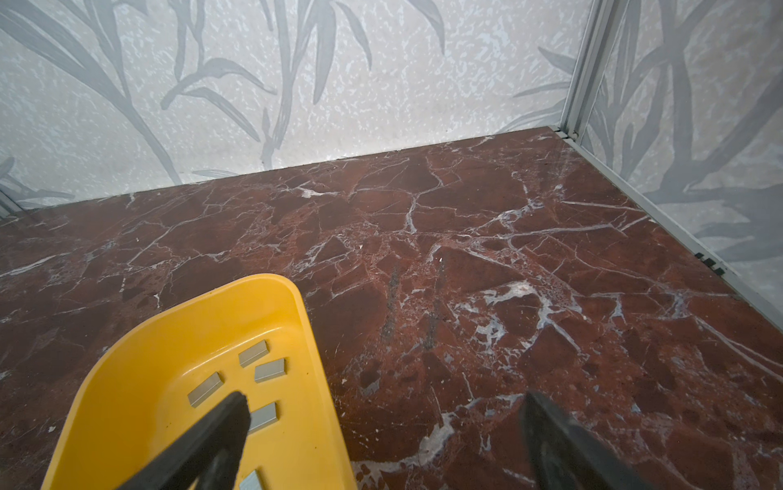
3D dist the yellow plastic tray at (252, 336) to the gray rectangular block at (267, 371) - 0.046 m
